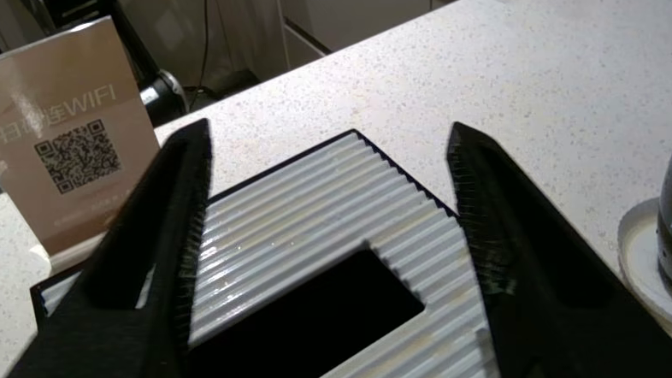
**Which image direction, right or left, takes a centred tool toward the QR-code sign?**
left

**After flipping this image so left swaps with right, is the QR-code sign on the left or right?**
right

